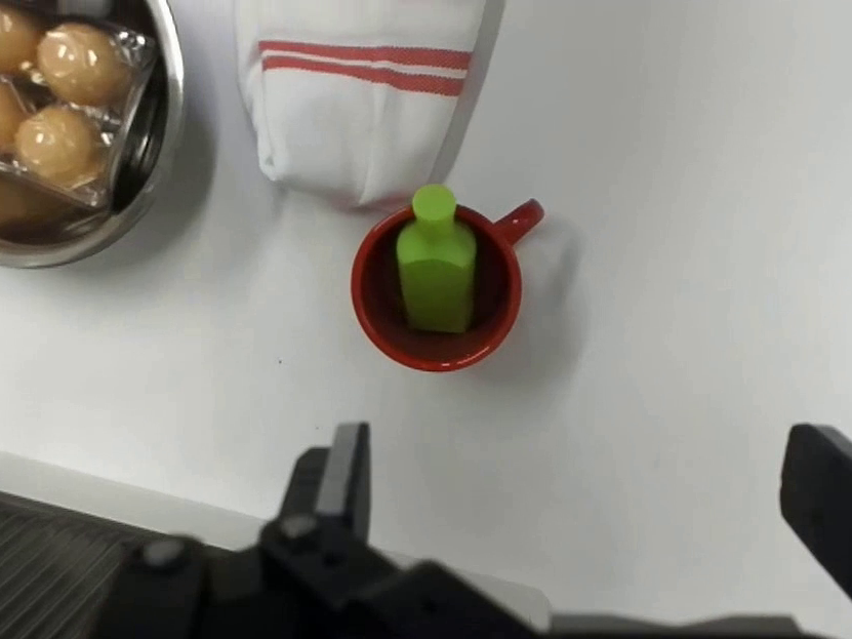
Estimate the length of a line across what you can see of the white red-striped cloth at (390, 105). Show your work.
Actual size: about 13.3 cm
Endpoints: (244, 105), (474, 105)
Size in pixels = 474 - 244 = 230 px
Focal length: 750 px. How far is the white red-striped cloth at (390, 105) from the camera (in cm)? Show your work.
Depth = focal length * actual size / size in pixels = 750 * 13.3 / 230 = 43.4 cm
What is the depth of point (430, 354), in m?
0.42
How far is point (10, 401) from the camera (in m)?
0.53
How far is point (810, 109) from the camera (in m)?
0.43
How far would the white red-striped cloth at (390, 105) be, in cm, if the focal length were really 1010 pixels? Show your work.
Depth = focal length * actual size / size in pixels = 1010 * 13.3 / 230 = 58.4 cm
